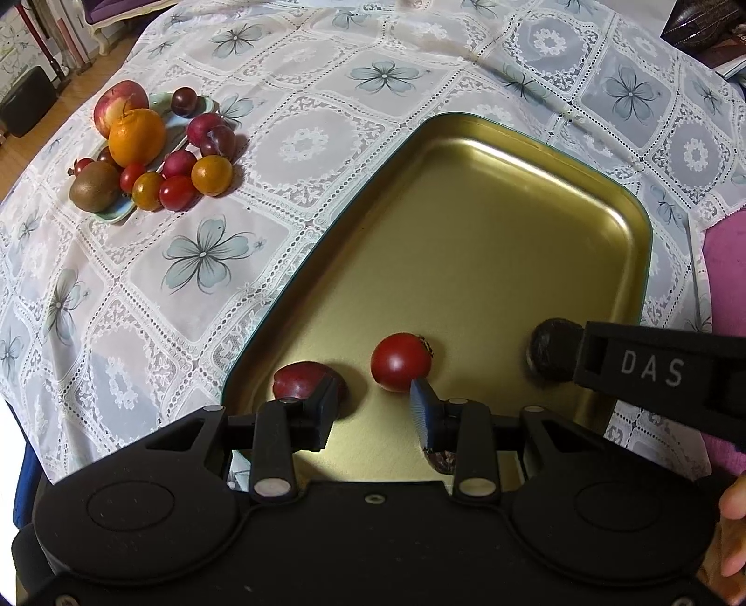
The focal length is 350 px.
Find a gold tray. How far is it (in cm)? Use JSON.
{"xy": [488, 223], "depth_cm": 24.8}
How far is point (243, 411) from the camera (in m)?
0.194
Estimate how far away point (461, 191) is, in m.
0.259
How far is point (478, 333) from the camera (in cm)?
21.9
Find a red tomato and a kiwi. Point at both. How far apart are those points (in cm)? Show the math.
Red tomato: pixel (401, 361), depth ≈ 18.7 cm
Kiwi: pixel (95, 191), depth ≈ 24.8 cm
Difference in the image plane ≈ 32.6 cm
Depth difference = 24.8 - 18.7 = 6.1 cm
Straight-line distance = sqrt(difference in the image plane^2 + depth difference^2) = sqrt(32.6^2 + 6.1^2) = 33.2 cm
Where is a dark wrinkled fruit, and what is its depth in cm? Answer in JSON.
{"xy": [552, 356], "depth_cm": 18.5}
